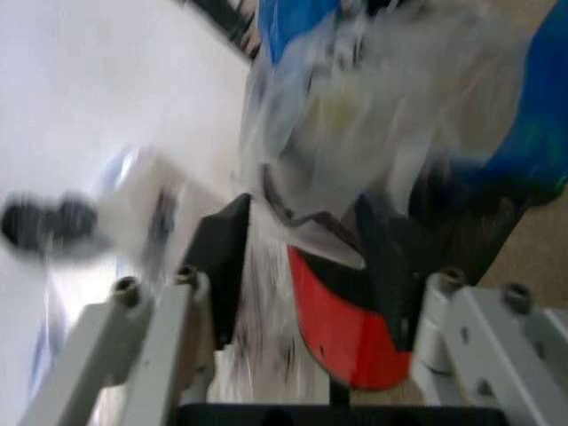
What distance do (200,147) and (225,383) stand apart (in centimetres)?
34.4

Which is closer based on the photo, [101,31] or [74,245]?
[74,245]

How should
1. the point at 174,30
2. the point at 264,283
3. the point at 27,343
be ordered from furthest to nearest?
the point at 174,30, the point at 264,283, the point at 27,343

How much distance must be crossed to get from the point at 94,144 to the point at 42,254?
15.2cm

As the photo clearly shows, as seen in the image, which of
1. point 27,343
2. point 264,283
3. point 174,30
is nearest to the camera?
point 27,343

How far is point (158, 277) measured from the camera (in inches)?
15.98

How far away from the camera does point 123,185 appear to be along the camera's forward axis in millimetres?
456

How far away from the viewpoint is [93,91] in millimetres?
485

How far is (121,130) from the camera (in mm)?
493

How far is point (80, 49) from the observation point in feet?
1.619

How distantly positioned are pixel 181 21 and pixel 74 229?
443mm

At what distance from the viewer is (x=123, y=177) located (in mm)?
462

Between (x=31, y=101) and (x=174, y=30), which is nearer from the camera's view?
(x=31, y=101)

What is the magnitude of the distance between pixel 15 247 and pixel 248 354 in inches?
12.51

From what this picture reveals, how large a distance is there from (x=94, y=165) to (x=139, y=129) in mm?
94

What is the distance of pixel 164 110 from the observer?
1.826ft

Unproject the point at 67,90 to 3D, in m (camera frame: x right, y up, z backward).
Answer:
(-0.347, 0.152, -0.460)

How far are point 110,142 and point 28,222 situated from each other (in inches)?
5.94

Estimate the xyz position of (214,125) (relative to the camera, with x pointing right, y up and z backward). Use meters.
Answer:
(-0.146, 0.146, -0.619)

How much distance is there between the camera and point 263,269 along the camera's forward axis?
1.676 feet

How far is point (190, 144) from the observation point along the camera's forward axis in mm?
567

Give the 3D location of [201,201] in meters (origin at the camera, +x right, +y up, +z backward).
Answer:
(-0.150, 0.021, -0.533)

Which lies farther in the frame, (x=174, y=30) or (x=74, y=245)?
(x=174, y=30)
